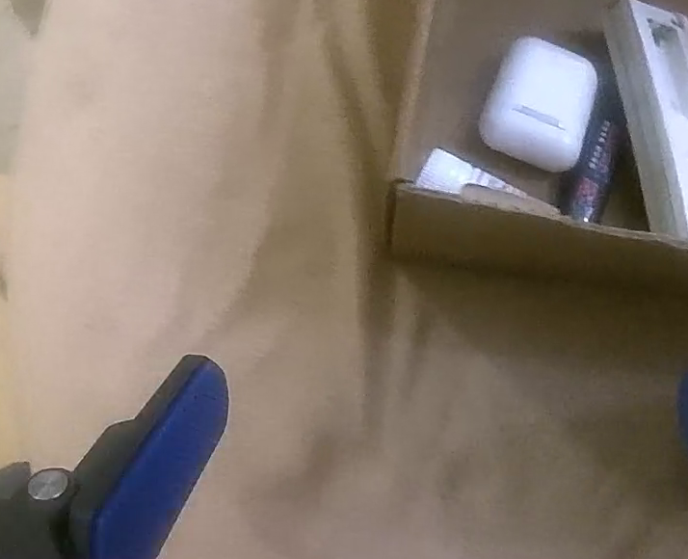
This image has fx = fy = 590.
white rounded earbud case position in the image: x=538, y=102
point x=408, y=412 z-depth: 21 cm.
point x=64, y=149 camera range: 24 cm.
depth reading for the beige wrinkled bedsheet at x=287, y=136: 23 cm.
